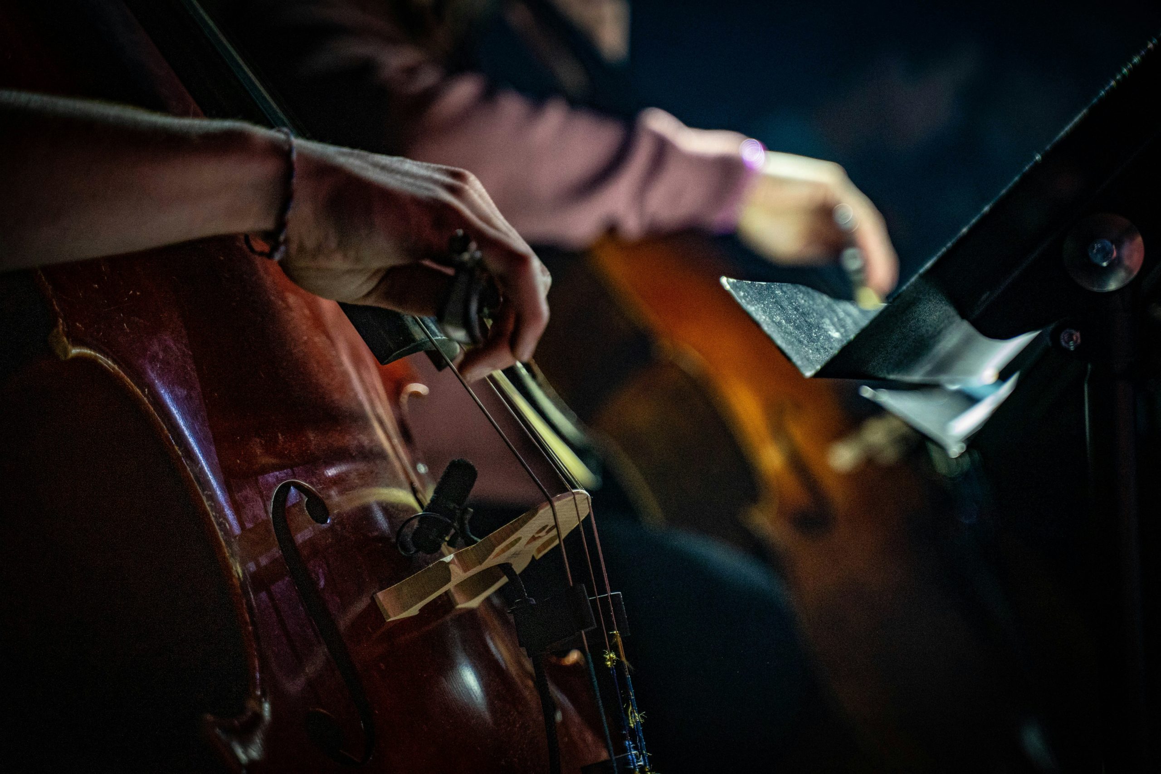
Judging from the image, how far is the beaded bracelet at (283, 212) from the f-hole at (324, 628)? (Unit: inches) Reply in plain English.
The distance separating the beaded bracelet at (283, 212) and the f-hole at (324, 628) is roughly 7.3in.
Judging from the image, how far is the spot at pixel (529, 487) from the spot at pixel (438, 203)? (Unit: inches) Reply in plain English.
The distance separating the spot at pixel (529, 487) and the spot at pixel (438, 203) is roughly 5.8in.
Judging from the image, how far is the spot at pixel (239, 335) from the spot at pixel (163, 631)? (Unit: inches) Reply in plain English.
The distance separating the spot at pixel (239, 335) and the spot at pixel (163, 631) is roughly 5.7in.
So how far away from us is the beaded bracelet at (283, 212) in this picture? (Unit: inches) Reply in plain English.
Measured from the camera, the beaded bracelet at (283, 212) is 13.7in away.
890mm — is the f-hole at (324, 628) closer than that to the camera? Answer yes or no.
Yes
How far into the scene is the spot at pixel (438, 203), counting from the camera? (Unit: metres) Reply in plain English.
The spot at pixel (438, 203) lies at roughly 0.365m from the camera.
